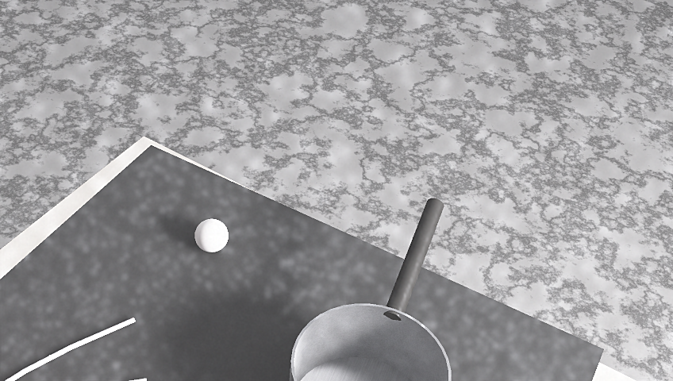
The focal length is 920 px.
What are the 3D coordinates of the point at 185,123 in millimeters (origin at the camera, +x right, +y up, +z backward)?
(-459, 204, -2790)

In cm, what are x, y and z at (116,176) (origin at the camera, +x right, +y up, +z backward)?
(-30.4, 1.9, -126.8)

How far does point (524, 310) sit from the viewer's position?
2.39 metres

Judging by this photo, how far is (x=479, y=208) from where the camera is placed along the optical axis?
2661 millimetres

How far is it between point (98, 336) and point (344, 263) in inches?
12.77

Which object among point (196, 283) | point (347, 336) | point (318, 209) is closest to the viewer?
point (347, 336)

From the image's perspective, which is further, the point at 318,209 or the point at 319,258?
the point at 318,209

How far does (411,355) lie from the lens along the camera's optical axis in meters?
1.05

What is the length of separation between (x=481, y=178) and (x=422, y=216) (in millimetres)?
1684

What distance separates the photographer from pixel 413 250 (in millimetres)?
1075

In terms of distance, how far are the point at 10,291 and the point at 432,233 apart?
0.51 m

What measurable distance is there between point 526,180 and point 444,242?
40.3cm

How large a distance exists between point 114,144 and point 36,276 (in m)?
1.60

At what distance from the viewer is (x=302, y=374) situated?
1.05m

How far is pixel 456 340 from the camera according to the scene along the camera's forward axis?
3.692 ft

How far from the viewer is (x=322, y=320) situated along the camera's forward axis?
1.01 m

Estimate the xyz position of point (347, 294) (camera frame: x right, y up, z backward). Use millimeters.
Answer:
(14, -132, -1159)

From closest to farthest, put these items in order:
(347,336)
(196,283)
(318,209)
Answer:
(347,336)
(196,283)
(318,209)

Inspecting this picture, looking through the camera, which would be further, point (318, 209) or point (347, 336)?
point (318, 209)

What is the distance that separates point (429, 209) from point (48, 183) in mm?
1687

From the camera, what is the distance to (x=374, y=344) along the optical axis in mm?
1067

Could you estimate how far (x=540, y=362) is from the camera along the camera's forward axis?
1.11 meters
